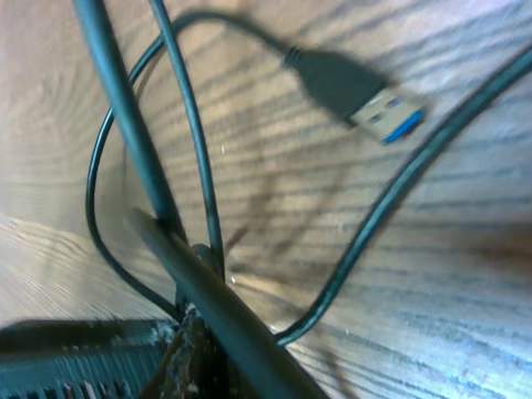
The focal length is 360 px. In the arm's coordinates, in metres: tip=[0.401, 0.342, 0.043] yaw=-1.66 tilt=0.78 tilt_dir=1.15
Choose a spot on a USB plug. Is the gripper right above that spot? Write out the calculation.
USB plug: at (346, 87)
Going straight down, the gripper lands at: (320, 274)
Gap right in the picture: about 0.006 m
Gap up in the picture: about 0.066 m
Picture right, in the arm's axes = (cos(yaw), sin(yaw)) = (cos(-1.66), sin(-1.66)) = (-0.089, -0.996)
Picture up, in the arm's axes = (-sin(yaw), cos(yaw)) = (0.996, -0.089)
Move = gap right * picture right + gap up * picture up = 0.006 * (-0.089, -0.996) + 0.066 * (0.996, -0.089) = (0.065, -0.012) m
Goal = tip + move = (0.401, 0.342) + (0.065, -0.012) = (0.466, 0.330) m
Length of the move = sqrt(0.065^2 + (-0.012)^2) = 0.066 m
Lined up (within 0.02 m)? 0.066 >= 0.02, so no
